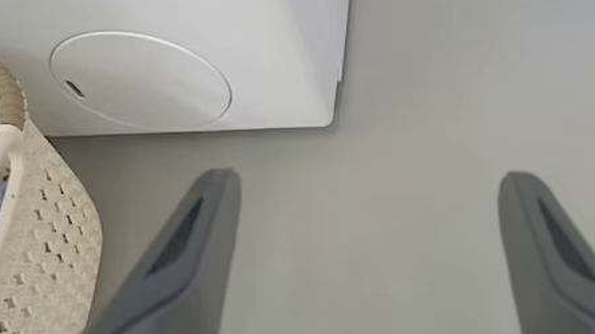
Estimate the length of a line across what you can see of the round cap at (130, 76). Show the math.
Real size ≈ 10.4 cm
Endpoints: (59, 45), (220, 115)
Size in pixels = √((220 - 59)² + (115 - 45)²) = 176 px
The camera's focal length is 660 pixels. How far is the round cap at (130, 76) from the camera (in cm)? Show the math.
Depth = focal length × real size / size in pixels = 660 × 10.4 / 176 = 39.0 cm
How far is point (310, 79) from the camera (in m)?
0.387
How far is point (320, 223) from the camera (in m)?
0.410
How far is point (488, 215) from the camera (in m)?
0.394
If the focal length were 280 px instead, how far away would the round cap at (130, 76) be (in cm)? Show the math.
Depth = focal length × real size / size in pixels = 280 × 10.4 / 176 = 16.5 cm
